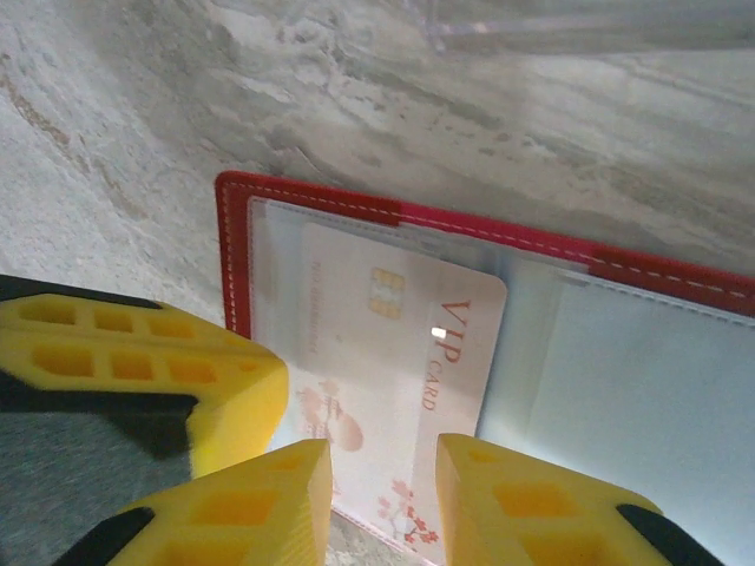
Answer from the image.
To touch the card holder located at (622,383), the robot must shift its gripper 4.5 cm right, 1.7 cm up and 0.1 cm forward.
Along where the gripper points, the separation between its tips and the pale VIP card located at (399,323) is 3.2 cm.
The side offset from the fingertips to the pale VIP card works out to 0.4 cm right.
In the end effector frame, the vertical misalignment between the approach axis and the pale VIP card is 1.3 cm up.
